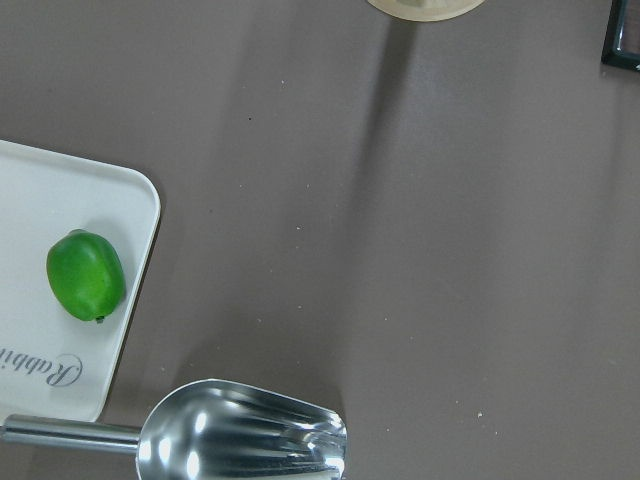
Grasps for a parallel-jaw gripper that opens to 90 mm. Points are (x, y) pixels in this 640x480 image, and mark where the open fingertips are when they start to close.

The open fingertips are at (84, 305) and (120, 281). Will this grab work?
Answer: No

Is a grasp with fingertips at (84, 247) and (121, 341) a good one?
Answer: No

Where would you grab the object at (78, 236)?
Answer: [[43, 298], [140, 240]]

